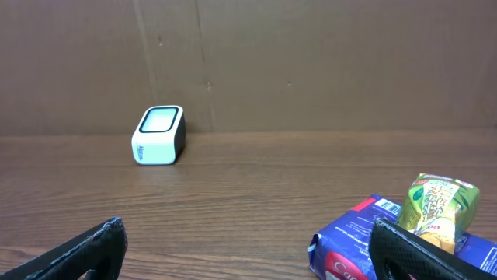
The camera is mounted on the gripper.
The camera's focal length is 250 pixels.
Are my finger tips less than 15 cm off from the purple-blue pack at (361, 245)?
no
